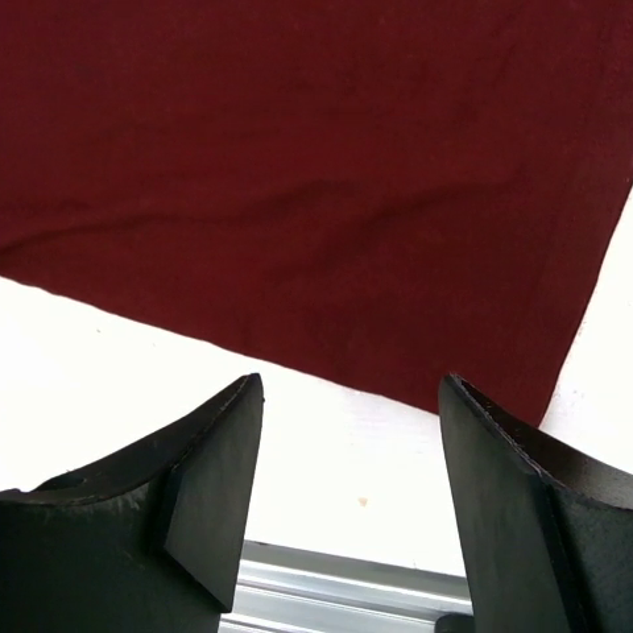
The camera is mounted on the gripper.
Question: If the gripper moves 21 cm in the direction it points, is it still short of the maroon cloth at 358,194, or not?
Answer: no

